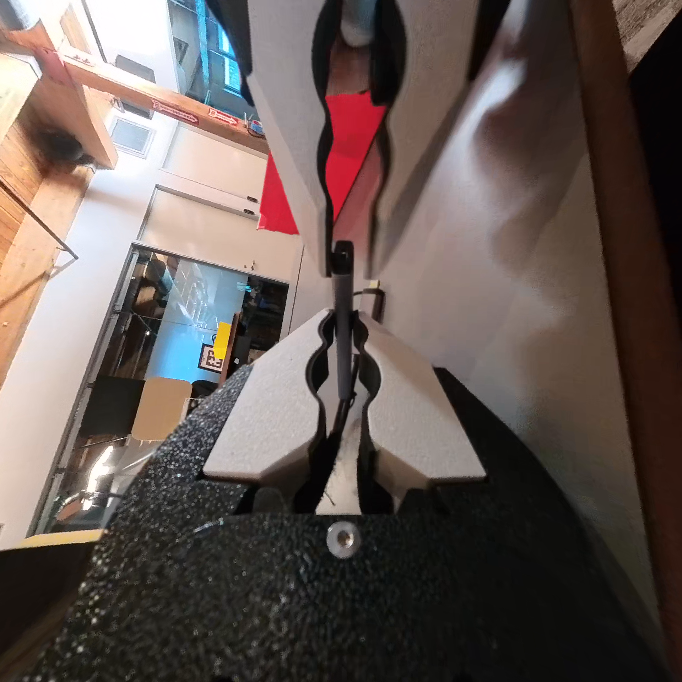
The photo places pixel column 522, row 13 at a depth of 12.9 cm.
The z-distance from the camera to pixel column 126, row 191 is 390.0 cm.
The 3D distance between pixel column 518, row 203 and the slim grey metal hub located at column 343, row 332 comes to 8.6 cm.
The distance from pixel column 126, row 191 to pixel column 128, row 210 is 29.2 cm.
